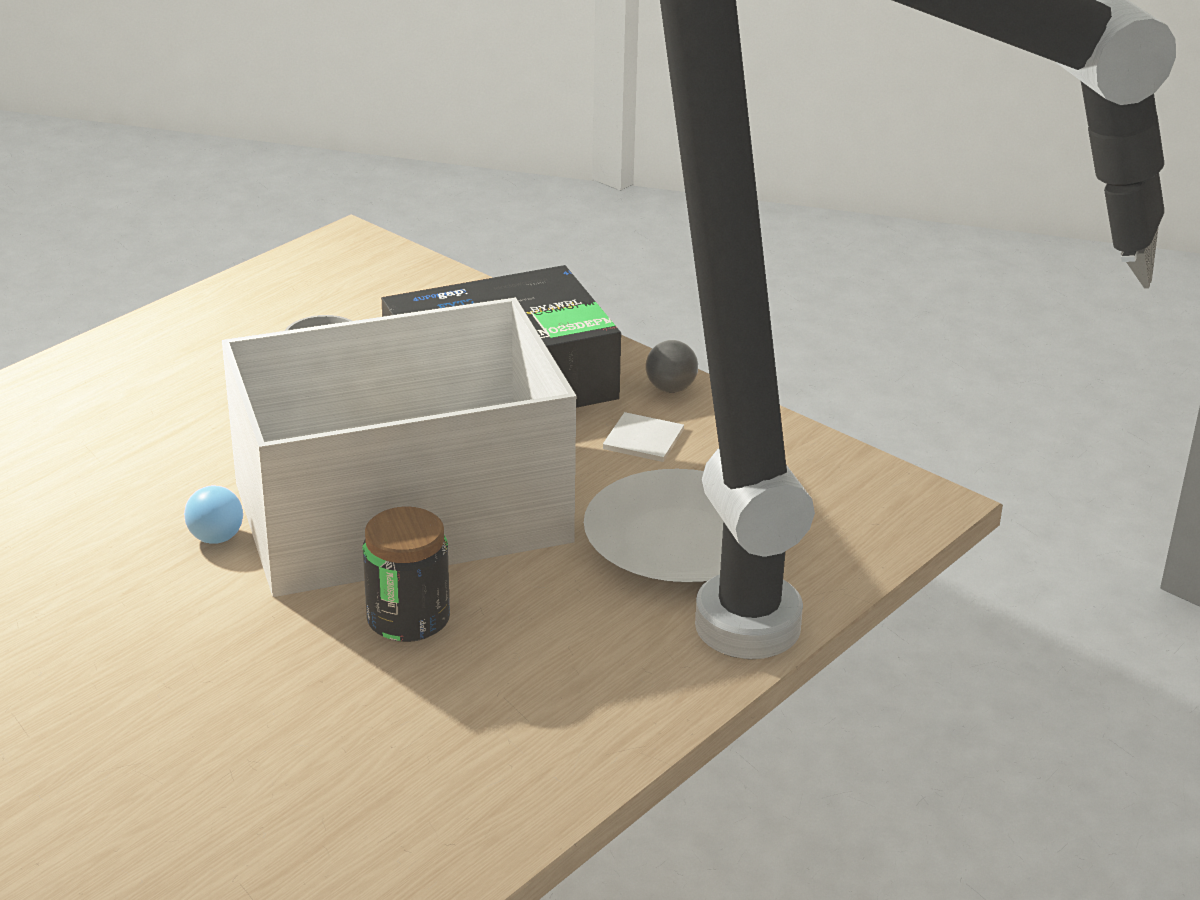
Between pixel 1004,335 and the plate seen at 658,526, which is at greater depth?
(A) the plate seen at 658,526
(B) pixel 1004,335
(B)
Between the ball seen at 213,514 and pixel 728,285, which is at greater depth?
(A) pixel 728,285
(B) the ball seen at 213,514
(B)
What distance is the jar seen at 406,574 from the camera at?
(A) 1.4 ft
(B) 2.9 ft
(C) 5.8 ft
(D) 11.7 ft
(C)
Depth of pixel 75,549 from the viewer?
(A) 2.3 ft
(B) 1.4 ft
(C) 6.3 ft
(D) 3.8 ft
(C)
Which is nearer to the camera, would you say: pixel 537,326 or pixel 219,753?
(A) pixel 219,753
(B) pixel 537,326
(A)
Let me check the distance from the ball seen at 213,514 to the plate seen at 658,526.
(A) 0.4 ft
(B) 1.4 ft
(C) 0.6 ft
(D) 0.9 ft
(B)
